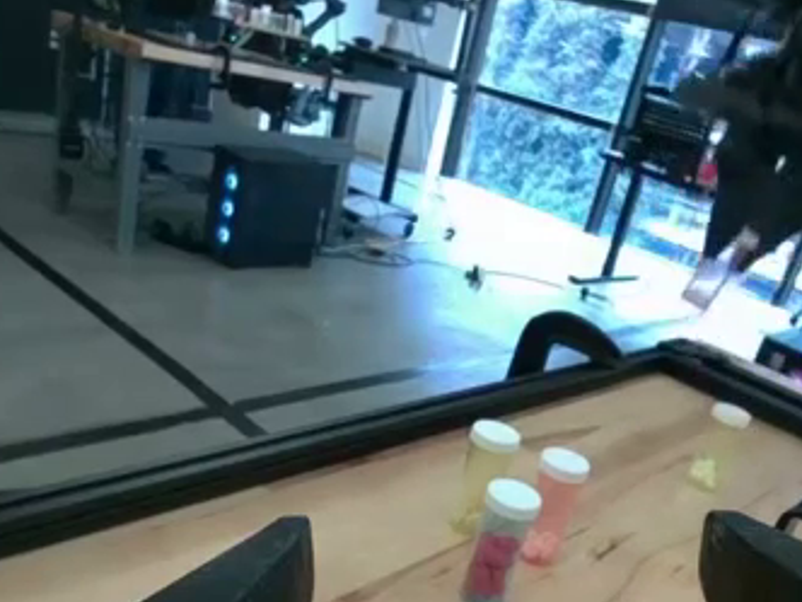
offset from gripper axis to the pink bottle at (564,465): right: 5.7 centimetres and down: 11.1 centimetres
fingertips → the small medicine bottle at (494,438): 31.2 centimetres
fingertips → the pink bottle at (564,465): 30.6 centimetres
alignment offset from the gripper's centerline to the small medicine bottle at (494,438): right: 2.1 centimetres and down: 10.2 centimetres
